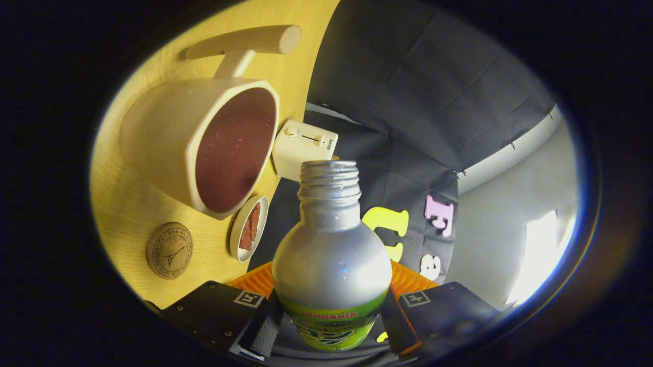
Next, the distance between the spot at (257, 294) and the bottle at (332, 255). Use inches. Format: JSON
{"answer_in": 2.0}
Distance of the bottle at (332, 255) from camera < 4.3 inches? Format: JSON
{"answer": true}
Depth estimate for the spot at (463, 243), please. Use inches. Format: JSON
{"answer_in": 63.3}
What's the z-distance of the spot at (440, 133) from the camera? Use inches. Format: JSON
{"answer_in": 36.5}
